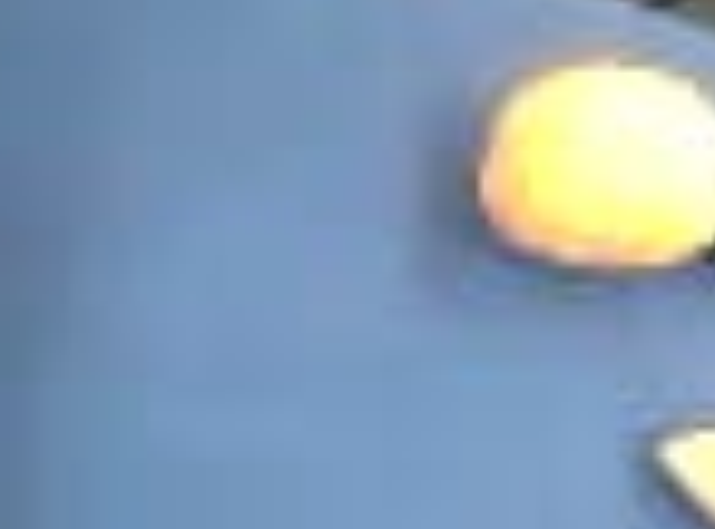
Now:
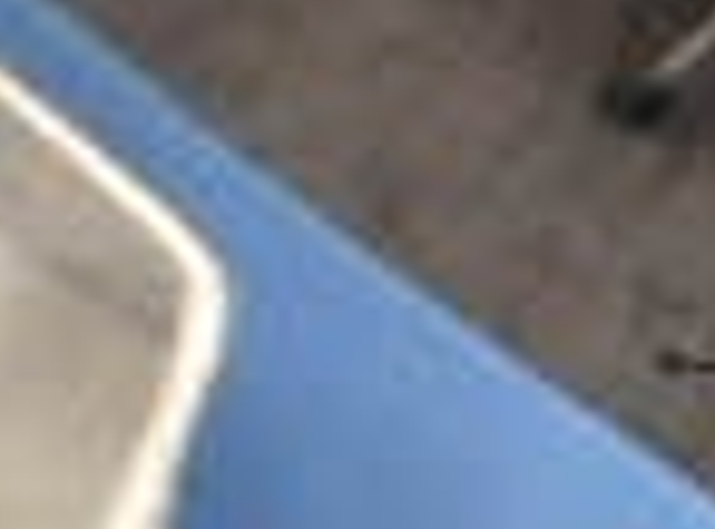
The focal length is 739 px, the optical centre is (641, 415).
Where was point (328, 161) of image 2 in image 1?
out of view
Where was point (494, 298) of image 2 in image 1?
hidden
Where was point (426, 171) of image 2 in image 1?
out of view
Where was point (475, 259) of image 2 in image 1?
out of view
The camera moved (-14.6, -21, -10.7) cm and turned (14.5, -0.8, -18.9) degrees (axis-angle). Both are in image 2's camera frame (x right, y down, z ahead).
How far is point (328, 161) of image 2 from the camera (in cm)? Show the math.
Match in image 1: out of view, so can't triangulate
Depth ≈ 94.2 cm
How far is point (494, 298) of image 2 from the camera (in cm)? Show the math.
Match in image 1: hidden, so can't triangulate
Depth ≈ 104.4 cm
